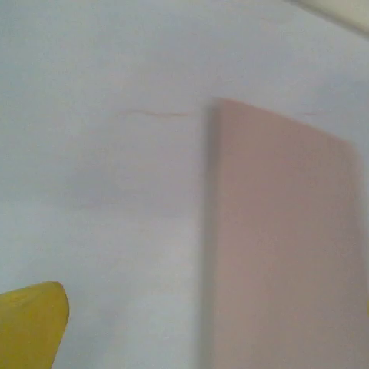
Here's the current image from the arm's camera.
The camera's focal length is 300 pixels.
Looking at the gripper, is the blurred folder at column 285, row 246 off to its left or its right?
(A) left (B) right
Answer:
B
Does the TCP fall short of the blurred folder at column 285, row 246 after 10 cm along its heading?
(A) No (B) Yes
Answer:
B
